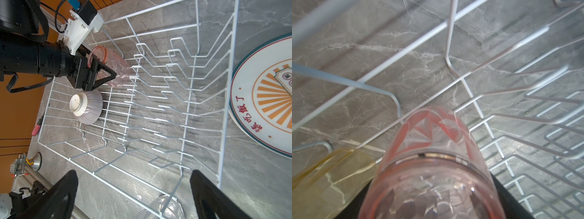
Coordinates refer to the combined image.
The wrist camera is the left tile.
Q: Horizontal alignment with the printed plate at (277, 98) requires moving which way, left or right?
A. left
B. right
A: B
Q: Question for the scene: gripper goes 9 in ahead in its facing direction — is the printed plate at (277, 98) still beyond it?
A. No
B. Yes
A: A
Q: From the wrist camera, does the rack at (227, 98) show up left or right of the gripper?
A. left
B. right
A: B
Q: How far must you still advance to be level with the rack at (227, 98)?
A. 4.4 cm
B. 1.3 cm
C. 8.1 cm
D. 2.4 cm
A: C
